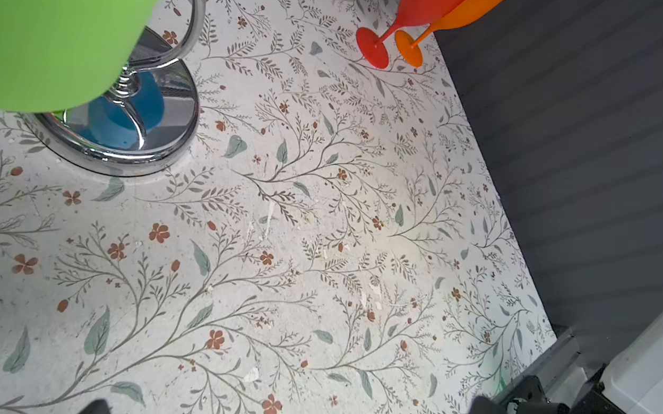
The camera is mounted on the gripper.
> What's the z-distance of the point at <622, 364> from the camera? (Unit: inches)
It's roughly 16.3 in from the lens.
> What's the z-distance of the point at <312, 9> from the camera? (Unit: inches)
It's roughly 21.5 in from the lens.
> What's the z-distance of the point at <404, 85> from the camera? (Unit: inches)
It's roughly 25.6 in from the lens.
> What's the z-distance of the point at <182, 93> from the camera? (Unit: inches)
It's roughly 12.7 in from the lens.
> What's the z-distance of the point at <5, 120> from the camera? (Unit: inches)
It's roughly 9.4 in from the lens.
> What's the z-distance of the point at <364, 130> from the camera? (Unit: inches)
It's roughly 20.7 in from the lens.
